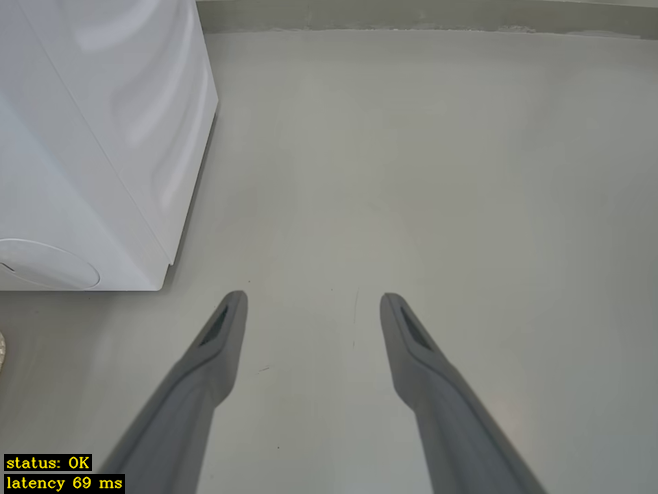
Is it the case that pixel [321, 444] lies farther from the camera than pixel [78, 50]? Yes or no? yes
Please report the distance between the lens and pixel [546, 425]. 320 mm
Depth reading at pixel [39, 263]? 318 mm
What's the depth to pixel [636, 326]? 377 mm
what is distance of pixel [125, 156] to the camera 297 mm
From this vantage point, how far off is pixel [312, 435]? 311 mm
